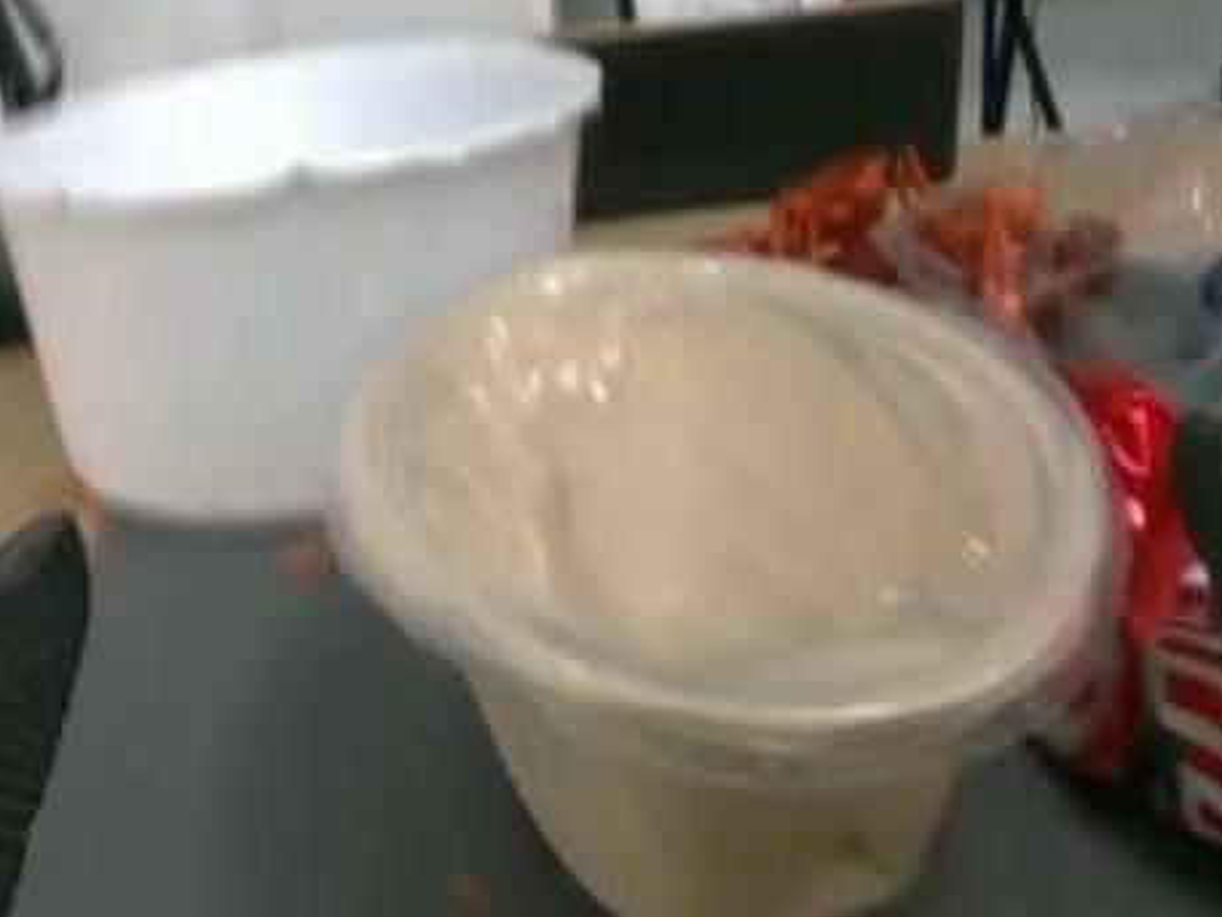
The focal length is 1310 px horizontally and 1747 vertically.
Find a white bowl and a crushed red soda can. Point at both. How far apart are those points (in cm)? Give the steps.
White bowl: pixel (301, 261), depth ≈ 38.5 cm
Crushed red soda can: pixel (1196, 703), depth ≈ 24.1 cm
Offset across the image ≈ 20.1 cm
Depth offset = 38.5 - 24.1 = 14.4 cm
Total distance = sqrt(offset across the image^2 + depth offset^2) = sqrt(20.1^2 + 14.4^2) = 24.7 cm
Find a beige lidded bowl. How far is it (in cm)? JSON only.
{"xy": [727, 572], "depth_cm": 27.2}
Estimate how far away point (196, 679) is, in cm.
34.9
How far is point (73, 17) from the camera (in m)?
0.807
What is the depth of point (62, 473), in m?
0.488
